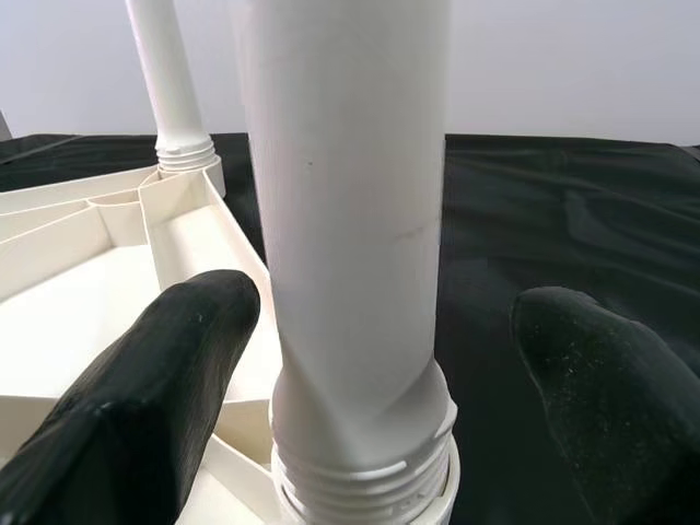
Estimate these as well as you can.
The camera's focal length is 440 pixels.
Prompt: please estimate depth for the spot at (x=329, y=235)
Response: 0.075 m

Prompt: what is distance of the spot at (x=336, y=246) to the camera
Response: 0.076 m

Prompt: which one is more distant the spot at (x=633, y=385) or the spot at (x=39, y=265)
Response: The spot at (x=39, y=265)

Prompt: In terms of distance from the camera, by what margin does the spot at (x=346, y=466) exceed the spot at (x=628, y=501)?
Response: 0.028 m

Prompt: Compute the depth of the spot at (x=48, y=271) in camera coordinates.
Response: 0.338 m

